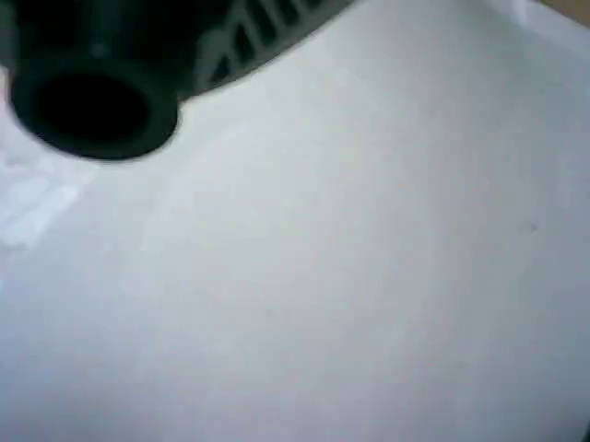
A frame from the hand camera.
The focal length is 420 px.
The spot at pixel (520, 57) lies at roughly 170 millimetres from the camera.
The Euclidean distance from the spot at pixel (472, 33) to the spot at pixel (513, 53) measures 19 millimetres.
The image puts the spot at pixel (529, 40) at a depth of 166 millimetres.
The estimated distance from the spot at pixel (495, 36) to the spot at pixel (520, 57) is 14 millimetres.
